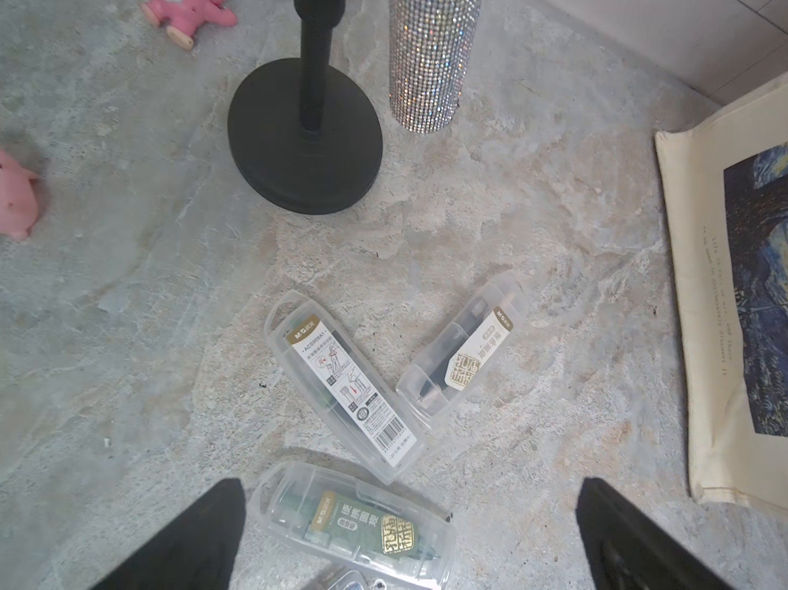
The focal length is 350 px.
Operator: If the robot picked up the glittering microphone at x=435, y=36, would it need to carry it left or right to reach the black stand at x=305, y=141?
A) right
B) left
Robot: B
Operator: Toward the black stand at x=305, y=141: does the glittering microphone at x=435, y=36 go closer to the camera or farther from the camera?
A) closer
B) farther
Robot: B
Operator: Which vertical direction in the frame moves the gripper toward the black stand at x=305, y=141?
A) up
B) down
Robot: A
